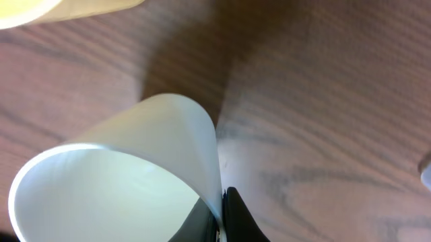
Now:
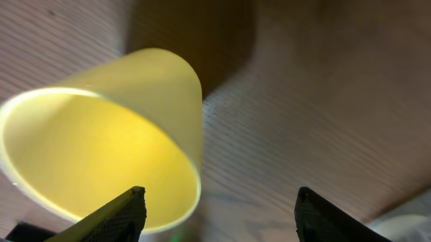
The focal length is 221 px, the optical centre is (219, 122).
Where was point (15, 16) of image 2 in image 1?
out of view
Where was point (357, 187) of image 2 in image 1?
[407, 78]
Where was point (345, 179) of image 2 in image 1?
[388, 63]
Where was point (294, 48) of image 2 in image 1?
out of view
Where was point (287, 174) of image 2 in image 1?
[304, 68]
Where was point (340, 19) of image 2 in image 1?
out of view
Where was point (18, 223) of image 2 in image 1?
out of view
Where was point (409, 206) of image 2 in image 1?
out of view
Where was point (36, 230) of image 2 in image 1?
out of view
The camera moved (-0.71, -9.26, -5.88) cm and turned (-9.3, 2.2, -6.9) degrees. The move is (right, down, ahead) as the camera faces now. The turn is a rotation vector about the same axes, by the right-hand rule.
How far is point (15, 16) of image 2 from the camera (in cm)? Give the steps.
Same point in image 1: out of view, so can't triangulate
Depth ≈ 12.9 cm
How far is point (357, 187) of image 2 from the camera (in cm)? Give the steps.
Same point in image 1: (407, 78)
Lens distortion: small
Without the rotation = (407, 78) rotated by (9.3, -2.2, 6.9) degrees = (406, 64)
Disparity in y = 64 − 187 = -123 px
Pixels from centre = 64 − 122 = -58 px
Depth = (focal length × move down − pixels from centre × move ahead) ÷ disparity = (221 × (-9.26) − (-58) × (-5.88)) ÷ (-123) = (-2046.46 − 341.04) ÷ (-123) = -2387.5 ÷ (-123) = 19.4 cm
